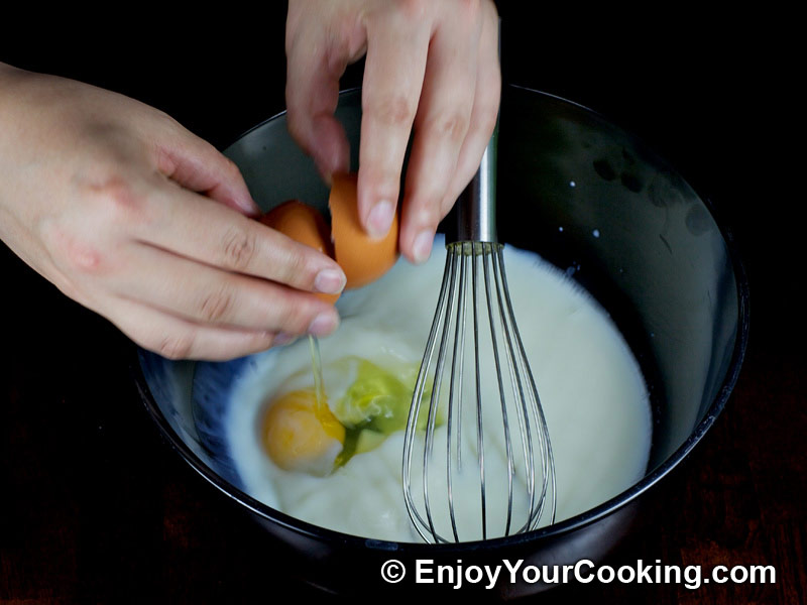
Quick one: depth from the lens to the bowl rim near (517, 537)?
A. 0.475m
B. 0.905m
A
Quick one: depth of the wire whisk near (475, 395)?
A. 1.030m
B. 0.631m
B
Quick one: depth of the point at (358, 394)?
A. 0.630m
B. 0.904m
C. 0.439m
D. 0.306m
A
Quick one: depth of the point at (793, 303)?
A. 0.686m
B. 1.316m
A
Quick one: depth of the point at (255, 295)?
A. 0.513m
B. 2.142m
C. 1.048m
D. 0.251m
A
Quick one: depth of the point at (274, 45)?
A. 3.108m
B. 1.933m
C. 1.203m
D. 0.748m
D
